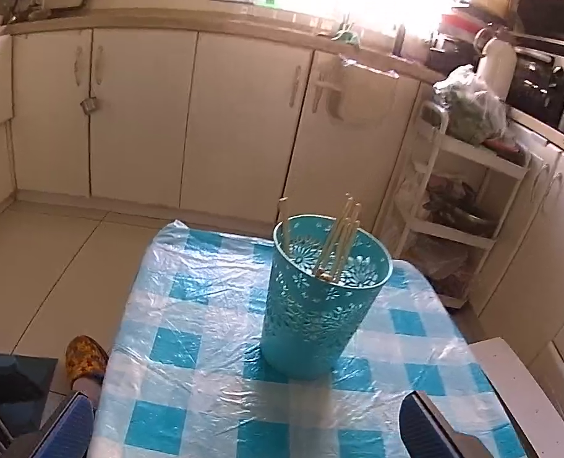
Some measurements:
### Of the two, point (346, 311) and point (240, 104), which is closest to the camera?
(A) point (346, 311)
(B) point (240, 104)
(A) point (346, 311)

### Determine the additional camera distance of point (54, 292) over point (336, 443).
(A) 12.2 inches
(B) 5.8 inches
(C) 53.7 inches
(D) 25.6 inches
(D) 25.6 inches

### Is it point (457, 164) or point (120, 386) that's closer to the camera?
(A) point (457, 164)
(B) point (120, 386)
(B) point (120, 386)

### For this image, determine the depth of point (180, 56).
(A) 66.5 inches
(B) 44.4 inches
(B) 44.4 inches

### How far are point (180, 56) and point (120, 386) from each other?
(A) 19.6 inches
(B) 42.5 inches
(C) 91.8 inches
(B) 42.5 inches

